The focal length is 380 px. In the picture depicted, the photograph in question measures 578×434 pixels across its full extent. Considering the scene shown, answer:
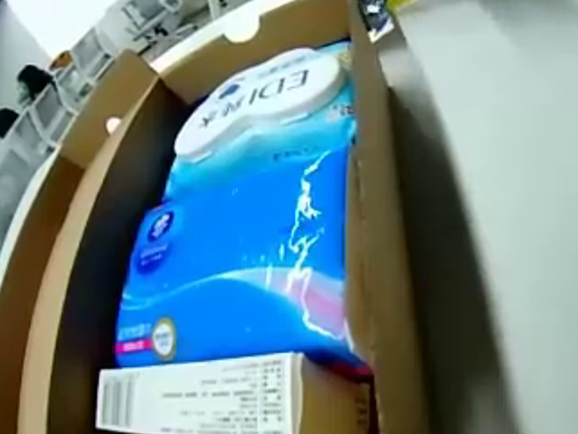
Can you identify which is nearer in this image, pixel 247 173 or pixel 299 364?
pixel 299 364

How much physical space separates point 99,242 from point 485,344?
0.21 meters

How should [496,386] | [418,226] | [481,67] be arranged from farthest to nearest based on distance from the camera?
[481,67] → [418,226] → [496,386]

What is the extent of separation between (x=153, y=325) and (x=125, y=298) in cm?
3.5

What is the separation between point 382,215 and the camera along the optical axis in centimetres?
13.4

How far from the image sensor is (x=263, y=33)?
0.25 m

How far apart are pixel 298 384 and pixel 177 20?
445.0 cm

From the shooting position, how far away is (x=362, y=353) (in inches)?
4.49

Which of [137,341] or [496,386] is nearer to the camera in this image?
[496,386]

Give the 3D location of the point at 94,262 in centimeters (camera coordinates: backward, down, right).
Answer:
(-19.3, 1.9, -11.1)

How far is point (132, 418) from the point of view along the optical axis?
0.449 feet

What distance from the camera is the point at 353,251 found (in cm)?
13.5

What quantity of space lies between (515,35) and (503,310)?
0.24 m

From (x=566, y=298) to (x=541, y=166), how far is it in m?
0.08

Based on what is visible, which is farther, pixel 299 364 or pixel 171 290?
pixel 171 290

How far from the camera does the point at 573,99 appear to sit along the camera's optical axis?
18.9 centimetres

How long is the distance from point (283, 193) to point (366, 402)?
0.304 feet

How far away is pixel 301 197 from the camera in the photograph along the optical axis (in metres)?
0.16

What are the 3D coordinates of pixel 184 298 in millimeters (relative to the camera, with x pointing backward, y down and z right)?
(-163, 33, -48)

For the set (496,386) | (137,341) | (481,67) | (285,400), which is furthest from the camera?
(481,67)

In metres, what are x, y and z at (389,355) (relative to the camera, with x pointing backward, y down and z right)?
(-0.094, 0.037, 0.026)

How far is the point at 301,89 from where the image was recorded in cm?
20.1

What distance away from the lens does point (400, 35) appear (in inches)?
12.44
